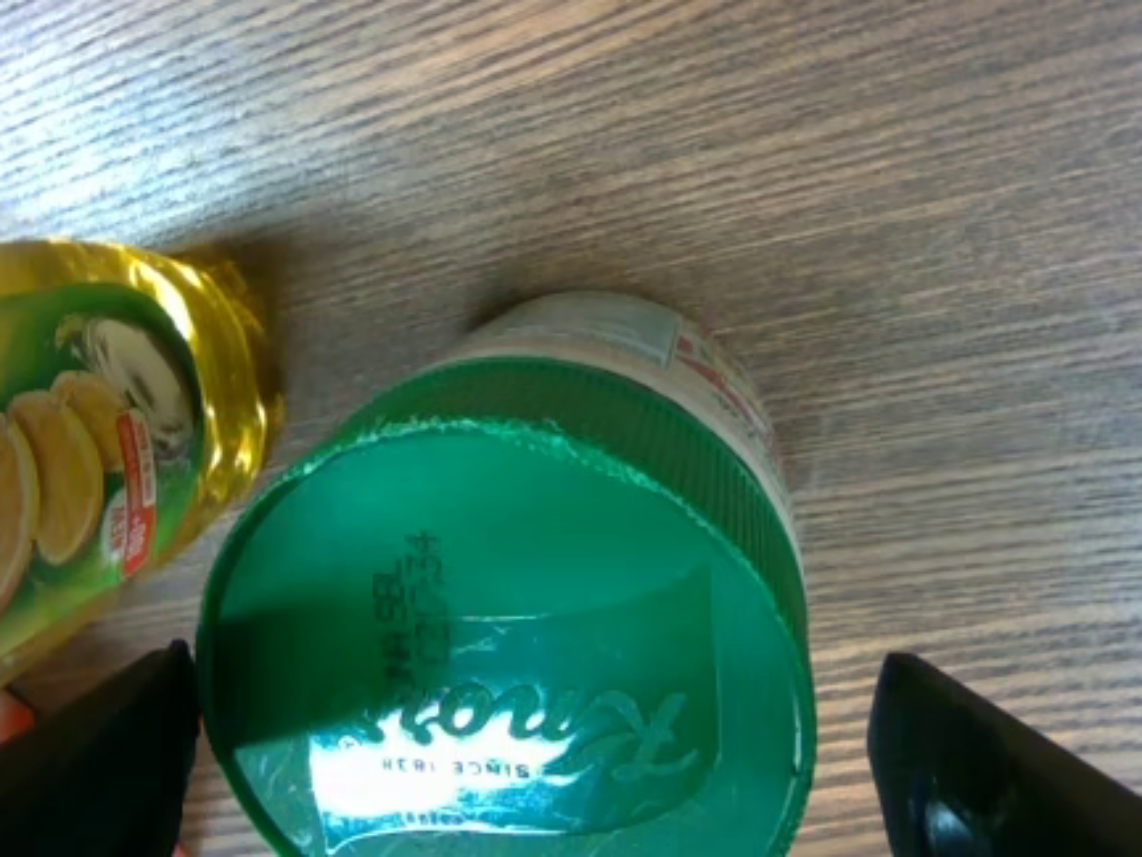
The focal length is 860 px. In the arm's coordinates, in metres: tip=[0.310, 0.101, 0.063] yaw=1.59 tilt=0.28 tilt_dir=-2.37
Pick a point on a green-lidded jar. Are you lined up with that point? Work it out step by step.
Green-lidded jar: at (500, 659)
Where the gripper would land: (531, 693)
Gap right in the image: about -0.001 m
Gap up in the image: about 0.009 m
Image right, in the arm's axes = (cos(yaw), sin(yaw)) = (cos(1.59), sin(1.59)) = (-0.019, 1.000)
Image up, in the arm's axes = (-sin(yaw), cos(yaw)) = (-1.000, -0.019)
Move = gap right * image right + gap up * image up = -0.001 * (-0.019, 1.000) + 0.009 * (-1.000, -0.019) = (-0.009, -0.001) m
Goal = tip + move = (0.310, 0.101) + (-0.009, -0.001) = (0.301, 0.100) m
Length of the move = sqrt((-0.009)^2 + (-0.001)^2) = 0.009 m
Lined up (within 0.02 m)? 0.009 < 0.02, so yes
